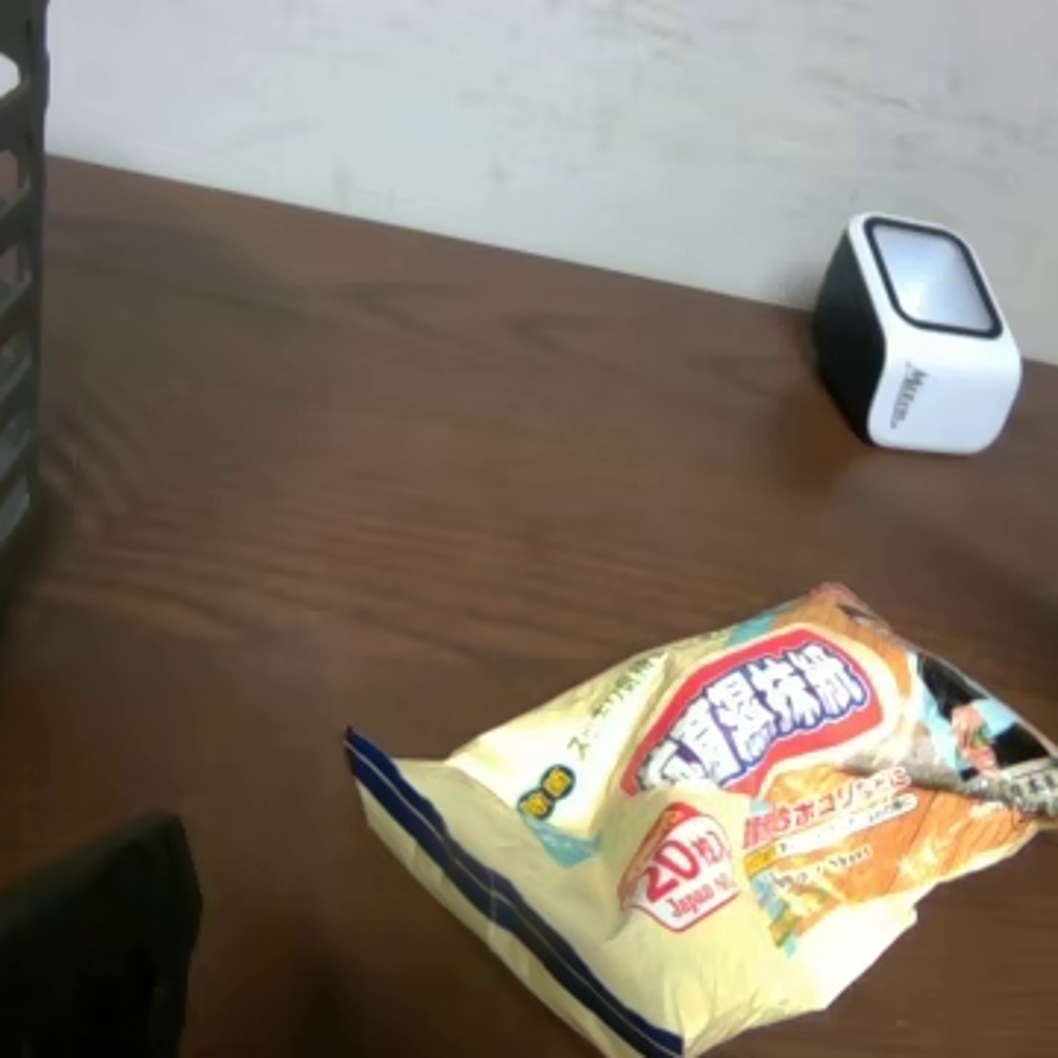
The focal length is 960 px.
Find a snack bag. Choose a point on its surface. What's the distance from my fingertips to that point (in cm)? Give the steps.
Where the fingertips would meet: pixel (634, 869), depth: about 9.5 cm
Snack bag: pixel (824, 797), depth: about 25.0 cm
Forward = object depth - fingertip depth = 25.0 - 9.5 = 15.5 cm
Right of the fingertips: about 4.8 cm
Down from the fingertips: about 3.6 cm
Distance = sqrt(forward^2 + right^2 + down^2) = sqrt(15.5^2 + 4.8^2 + 3.6^2) = 16.6 cm
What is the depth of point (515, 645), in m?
0.333
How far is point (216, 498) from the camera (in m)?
0.350
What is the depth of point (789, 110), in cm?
55.5
